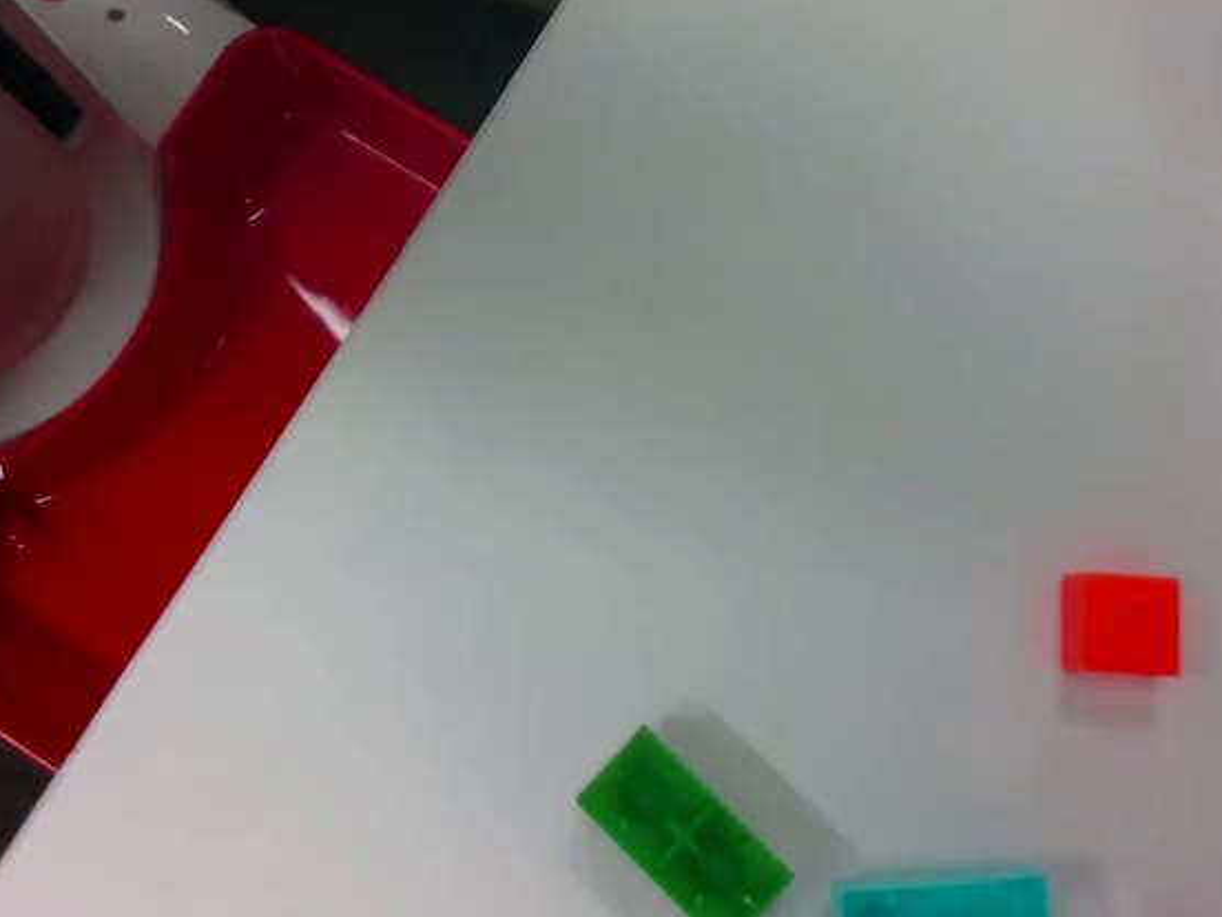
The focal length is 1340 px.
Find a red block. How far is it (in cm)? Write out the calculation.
Location: (1123, 623)
Edges: (1121, 574), (1121, 676)
Span in pixels = 676 - 574 = 102 px
Actual span ≈ 1.6 cm
Distance from the camera = focal length × actual span / span in pixels = 1340 × 1.6 / 102 = 21.0 cm
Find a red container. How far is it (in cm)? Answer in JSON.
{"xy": [118, 517], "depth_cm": 74.0}
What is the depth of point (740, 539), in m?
0.22
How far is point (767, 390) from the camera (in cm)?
22.7
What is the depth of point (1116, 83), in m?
0.24
